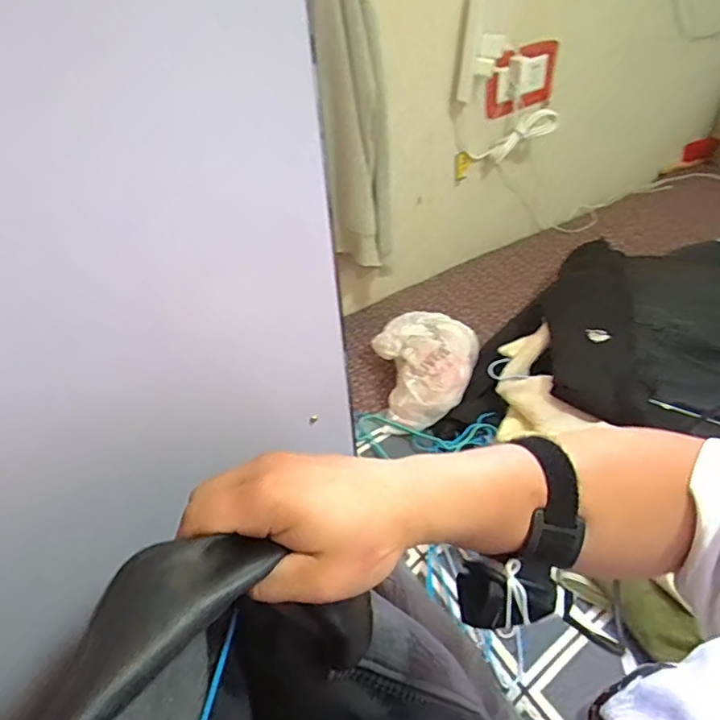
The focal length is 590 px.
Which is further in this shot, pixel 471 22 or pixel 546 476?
pixel 471 22

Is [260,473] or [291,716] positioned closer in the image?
[260,473]

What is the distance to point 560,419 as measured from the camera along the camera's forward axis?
1154 millimetres

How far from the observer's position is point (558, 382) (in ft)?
3.71

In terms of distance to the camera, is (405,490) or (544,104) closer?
(405,490)

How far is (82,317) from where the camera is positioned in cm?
74.5

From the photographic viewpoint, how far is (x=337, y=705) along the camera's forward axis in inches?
14.79

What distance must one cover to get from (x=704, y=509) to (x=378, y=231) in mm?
1078

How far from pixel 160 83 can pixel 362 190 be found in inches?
26.15

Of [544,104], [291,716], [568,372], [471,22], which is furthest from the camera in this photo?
[544,104]

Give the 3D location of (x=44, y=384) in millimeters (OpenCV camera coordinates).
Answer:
(-395, 31, 735)

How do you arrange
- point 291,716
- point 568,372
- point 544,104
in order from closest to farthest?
point 291,716
point 568,372
point 544,104

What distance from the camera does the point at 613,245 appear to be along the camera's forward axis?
1699 millimetres

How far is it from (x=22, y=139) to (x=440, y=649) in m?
0.69

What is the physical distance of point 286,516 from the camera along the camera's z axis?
288 millimetres

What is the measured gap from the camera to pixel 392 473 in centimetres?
32.5

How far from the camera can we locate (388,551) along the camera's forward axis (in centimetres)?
30.6

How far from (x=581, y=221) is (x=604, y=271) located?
408 mm

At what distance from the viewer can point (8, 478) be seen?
705 millimetres

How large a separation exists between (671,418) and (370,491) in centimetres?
99.6

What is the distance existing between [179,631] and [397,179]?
1.39 metres

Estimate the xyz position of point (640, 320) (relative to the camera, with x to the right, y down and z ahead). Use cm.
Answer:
(60.1, -8.4, 125.8)

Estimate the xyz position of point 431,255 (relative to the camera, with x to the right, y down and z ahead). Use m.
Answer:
(0.214, -0.313, 1.761)
